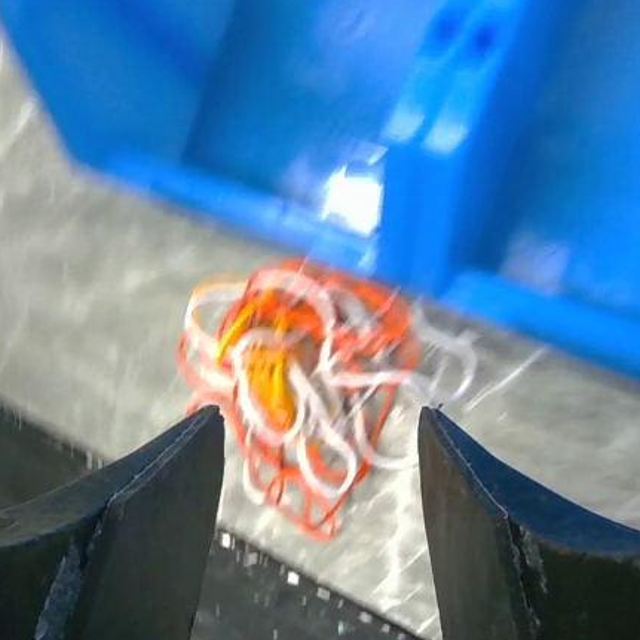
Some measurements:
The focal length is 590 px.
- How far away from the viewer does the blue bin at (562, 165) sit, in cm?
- 24.8 centimeters
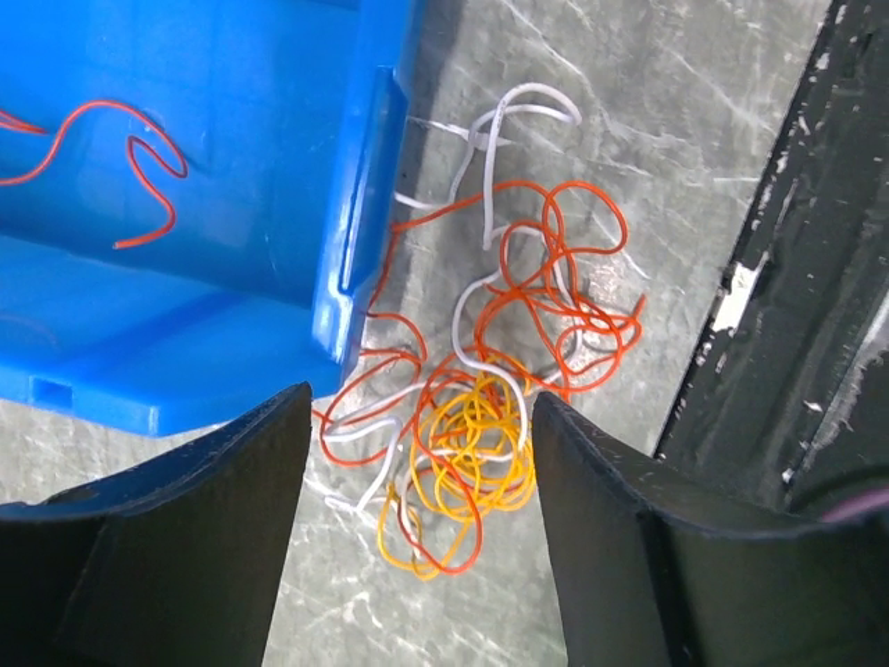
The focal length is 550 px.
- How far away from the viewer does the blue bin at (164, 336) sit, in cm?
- 19.0 centimeters
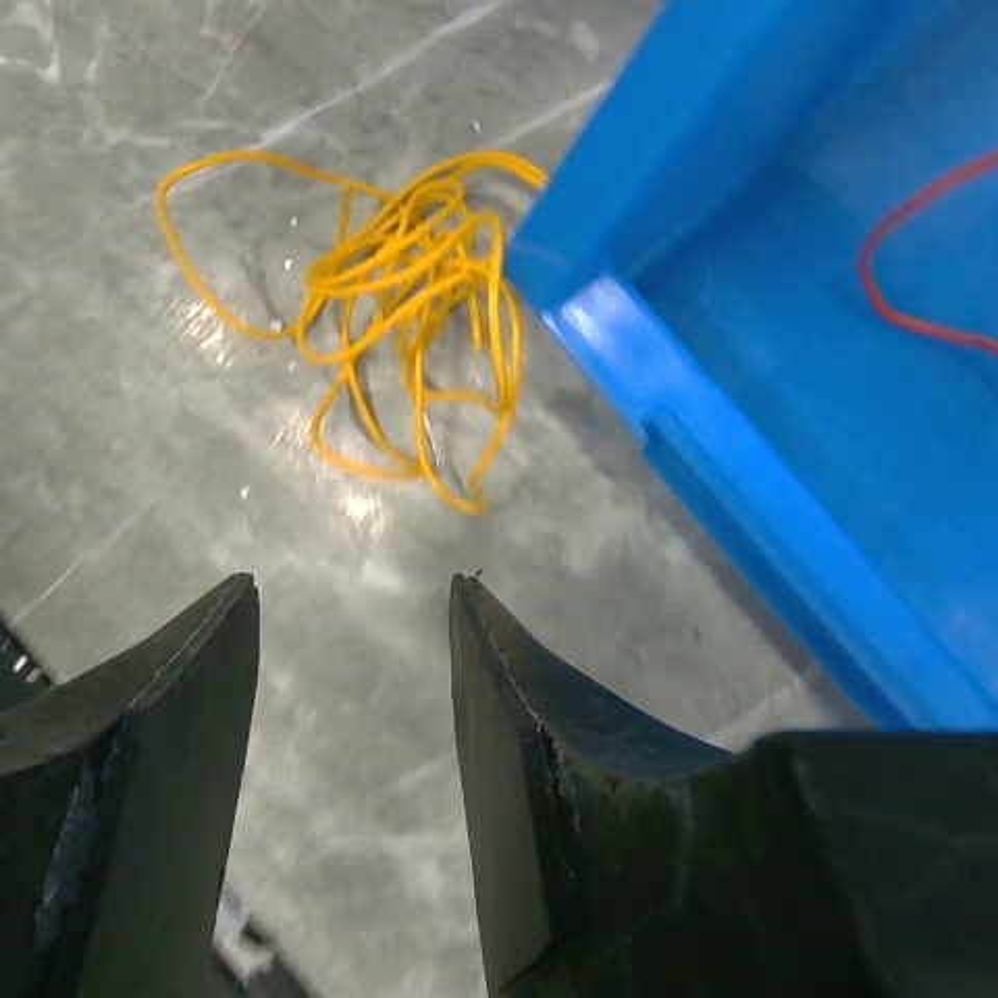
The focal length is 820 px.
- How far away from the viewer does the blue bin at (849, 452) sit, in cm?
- 18.1 centimeters
